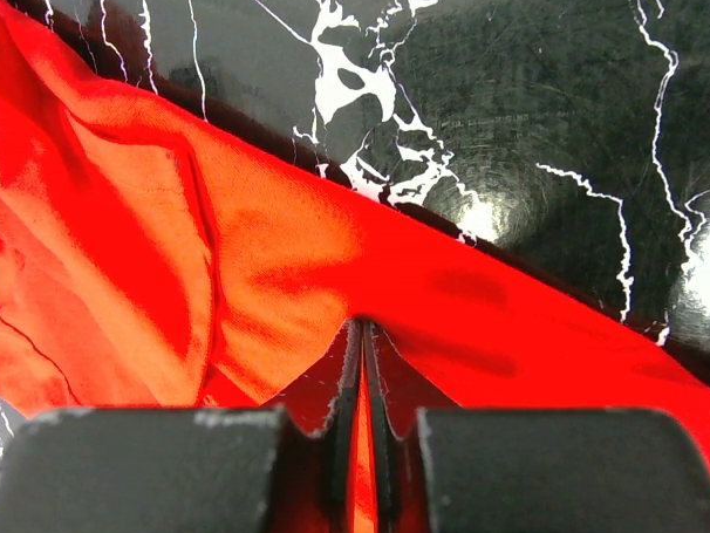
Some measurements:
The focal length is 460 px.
the red cloth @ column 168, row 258 approach depth from the jaw tips	4 cm
the red cloth lateral offset from the fingertips	Left 8 cm
